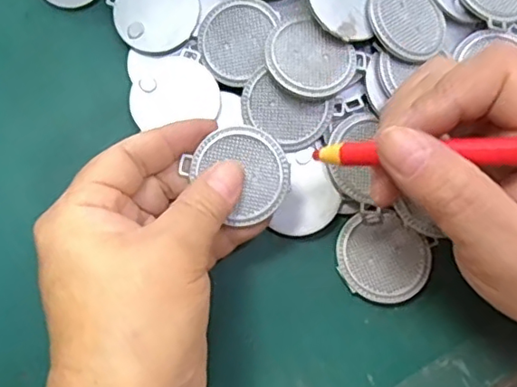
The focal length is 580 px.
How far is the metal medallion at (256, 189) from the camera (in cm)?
24.0
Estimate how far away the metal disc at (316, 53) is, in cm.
25.6
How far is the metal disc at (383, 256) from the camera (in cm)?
25.9
